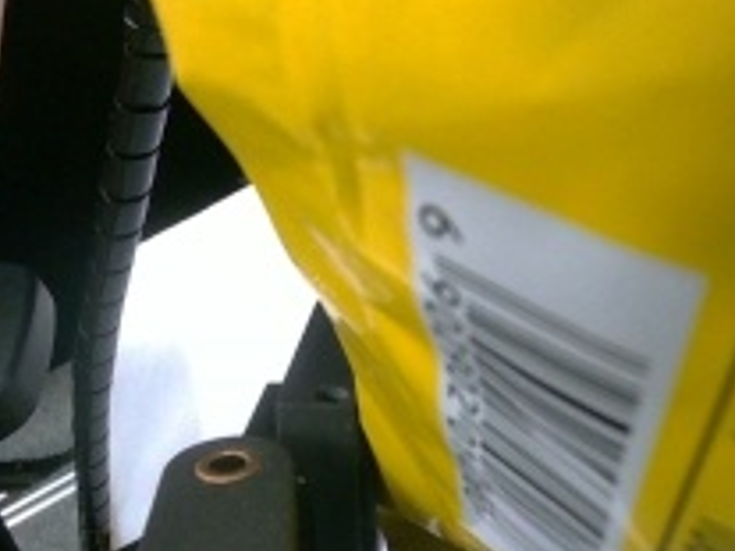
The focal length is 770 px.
Operator: Check the photo: how much farther is point (x=175, y=321) than point (x=37, y=293)? In metres, please.
Robot: 0.063 m
Operator: Please tell me the depth of point (x=186, y=403) as seen from the camera. In metres, please.
Robot: 0.312 m
Operator: Depth of point (x=236, y=350) from the viewer? In metres, please.
Robot: 0.320 m
Operator: Compute the norm of the vector from point (x=175, y=321) to point (x=229, y=367). In metres, please.
Robot: 0.047 m
Operator: Give the 3D distance separating point (x=229, y=311) and point (x=158, y=399). In metres, please.
Robot: 0.047 m
